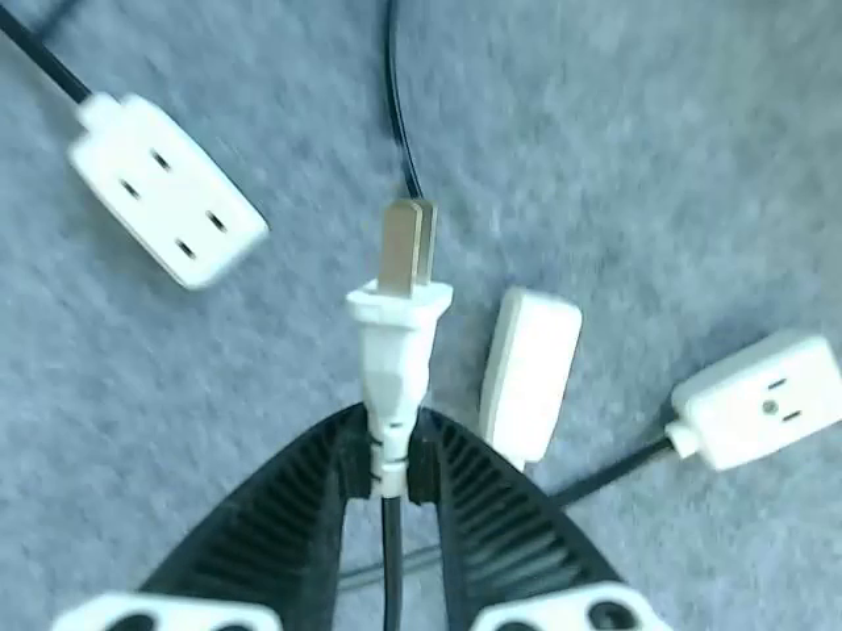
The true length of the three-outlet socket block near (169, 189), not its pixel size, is six centimetres.
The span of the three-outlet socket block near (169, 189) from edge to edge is three centimetres.
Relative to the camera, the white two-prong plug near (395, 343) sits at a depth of eleven centimetres.
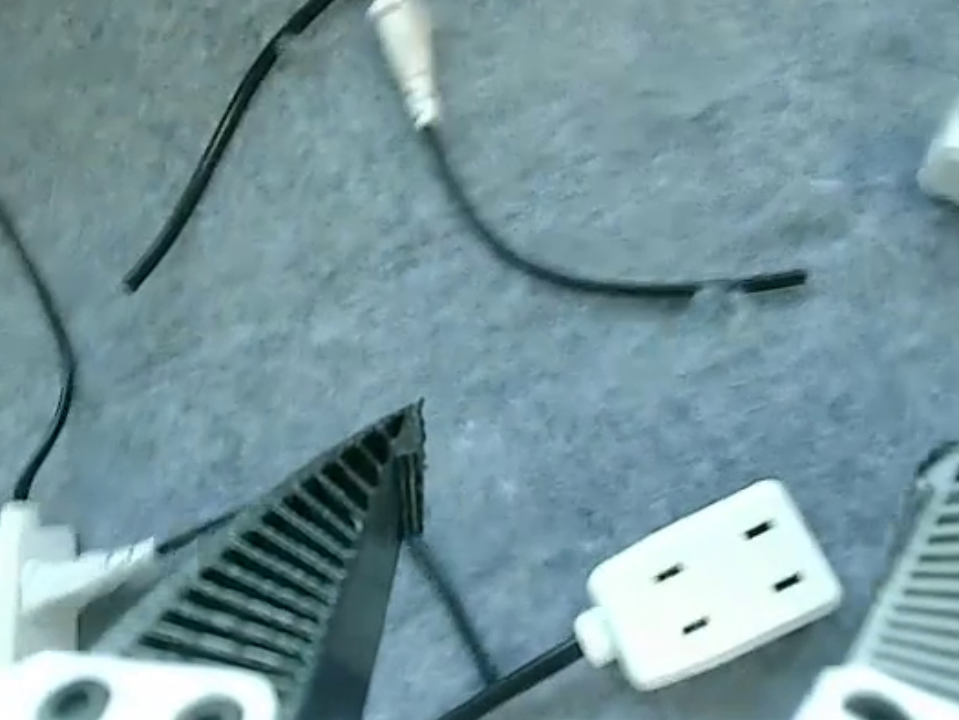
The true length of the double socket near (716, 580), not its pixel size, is six centimetres.
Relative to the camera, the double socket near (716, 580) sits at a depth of nineteen centimetres.
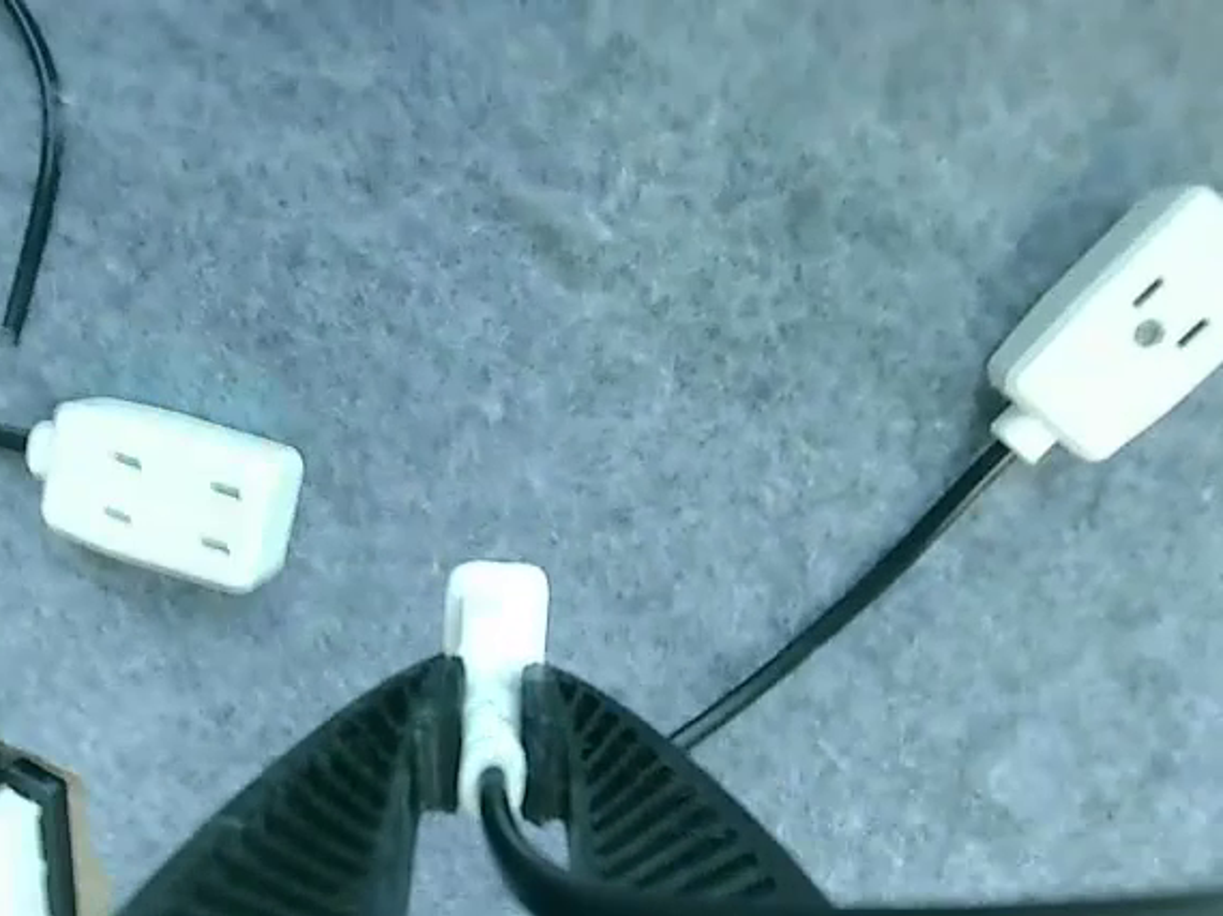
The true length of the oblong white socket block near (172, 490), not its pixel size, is six centimetres.
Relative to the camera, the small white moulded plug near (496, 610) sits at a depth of fourteen centimetres.
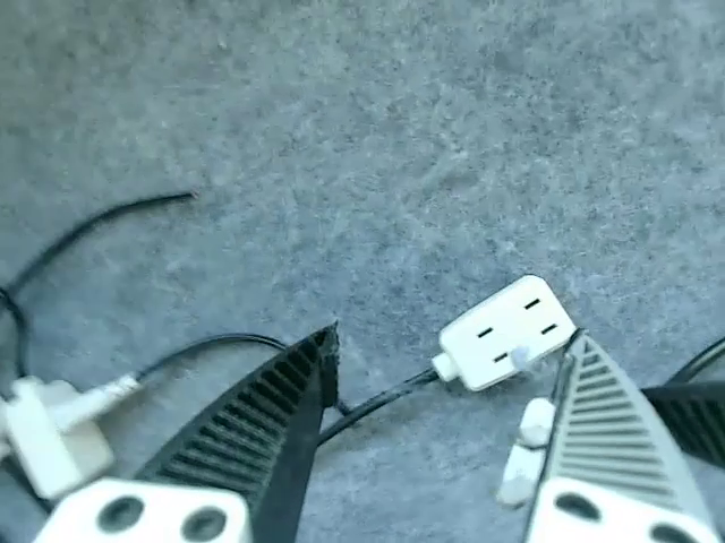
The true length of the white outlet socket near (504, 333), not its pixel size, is six centimetres.
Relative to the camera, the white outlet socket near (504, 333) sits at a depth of twenty-two centimetres.
